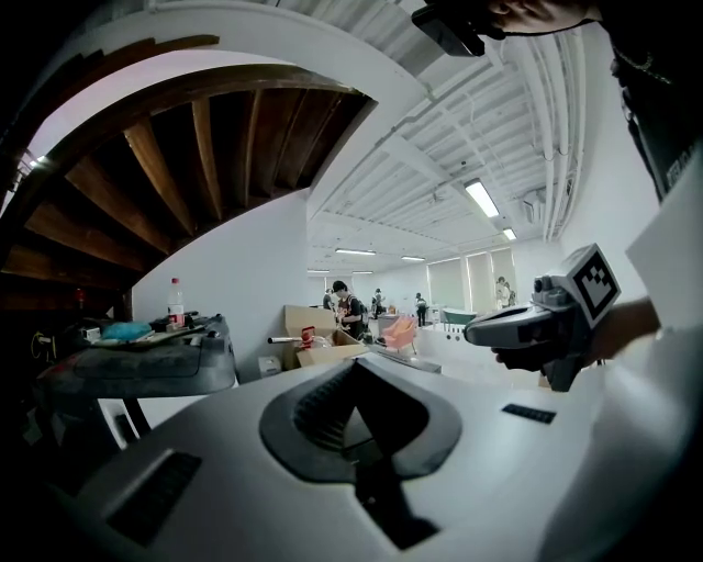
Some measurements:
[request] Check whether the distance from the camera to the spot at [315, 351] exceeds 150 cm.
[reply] No.
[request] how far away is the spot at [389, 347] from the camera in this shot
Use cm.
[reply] Around 366.4 cm.
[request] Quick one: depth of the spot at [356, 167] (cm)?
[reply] 136.3 cm from the camera.
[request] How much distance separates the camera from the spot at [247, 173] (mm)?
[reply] It's roughly 953 mm from the lens.
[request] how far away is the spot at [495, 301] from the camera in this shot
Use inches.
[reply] Roughly 175.8 in from the viewpoint.
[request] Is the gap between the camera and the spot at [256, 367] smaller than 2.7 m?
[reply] Yes.
